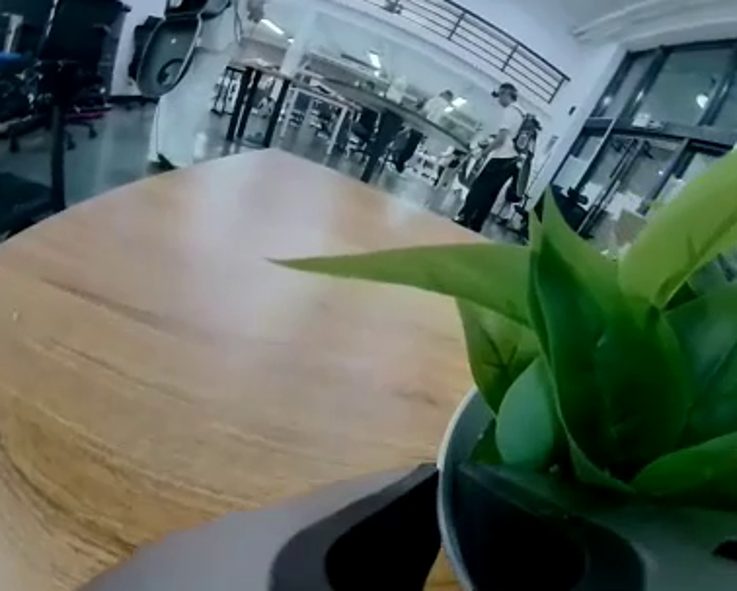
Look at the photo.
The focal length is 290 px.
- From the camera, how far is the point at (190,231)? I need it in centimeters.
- Approximately 30.9 cm.
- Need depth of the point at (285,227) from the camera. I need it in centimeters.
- Approximately 39.8 cm.
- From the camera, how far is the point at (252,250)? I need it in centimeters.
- Approximately 31.9 cm.
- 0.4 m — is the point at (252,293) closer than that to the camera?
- Yes.
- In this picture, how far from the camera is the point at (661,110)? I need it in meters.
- Approximately 2.604 m.
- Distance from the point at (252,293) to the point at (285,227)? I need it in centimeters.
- Approximately 16.4 cm.
